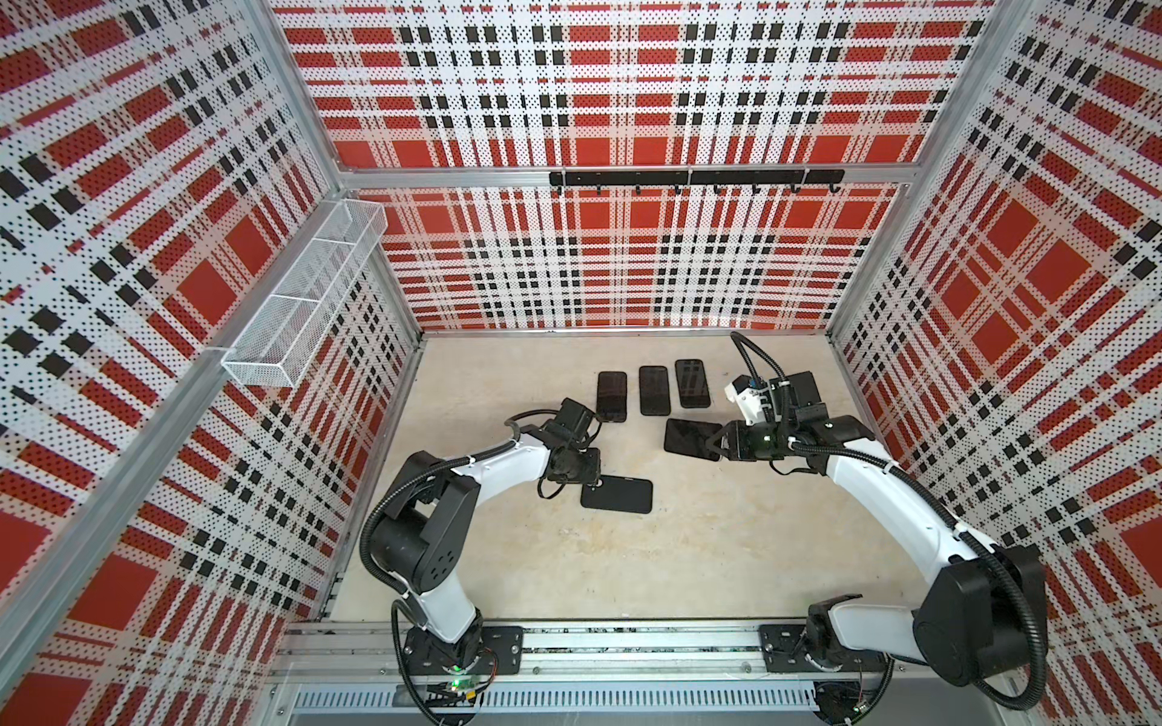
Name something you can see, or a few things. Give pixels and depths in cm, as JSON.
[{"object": "black phone case", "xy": [655, 395], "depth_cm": 110.3}, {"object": "black hook rail", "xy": [558, 180], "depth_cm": 89.5}]
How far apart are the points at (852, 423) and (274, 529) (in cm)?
93.1
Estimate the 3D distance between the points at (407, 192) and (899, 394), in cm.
118.0
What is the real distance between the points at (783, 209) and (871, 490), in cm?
70.4
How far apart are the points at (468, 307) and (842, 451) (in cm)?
99.0
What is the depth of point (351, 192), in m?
0.923
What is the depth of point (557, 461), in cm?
69.2
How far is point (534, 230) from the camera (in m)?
1.041
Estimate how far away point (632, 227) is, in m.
1.043
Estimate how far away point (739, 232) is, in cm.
104.9
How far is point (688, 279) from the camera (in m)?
1.174
